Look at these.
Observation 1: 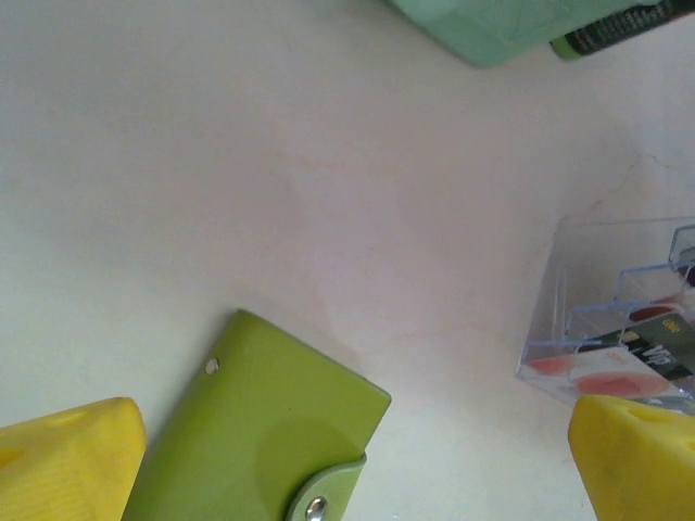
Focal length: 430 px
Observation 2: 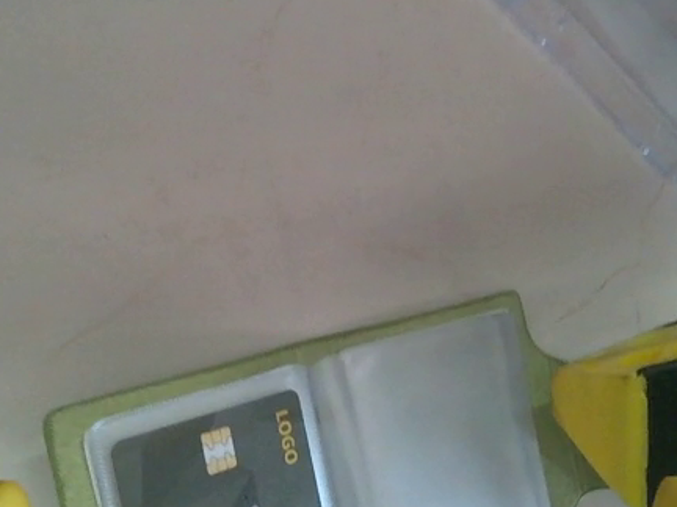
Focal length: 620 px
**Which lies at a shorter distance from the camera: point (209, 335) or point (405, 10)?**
point (209, 335)

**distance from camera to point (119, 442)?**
153 mm

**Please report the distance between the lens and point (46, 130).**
176 mm

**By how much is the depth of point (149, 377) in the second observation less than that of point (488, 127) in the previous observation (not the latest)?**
63 mm

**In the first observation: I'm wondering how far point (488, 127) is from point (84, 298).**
214 mm

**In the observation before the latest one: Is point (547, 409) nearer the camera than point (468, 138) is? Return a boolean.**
false

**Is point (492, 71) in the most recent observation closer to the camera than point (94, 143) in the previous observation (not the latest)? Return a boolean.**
false

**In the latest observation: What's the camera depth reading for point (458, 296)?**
213 mm

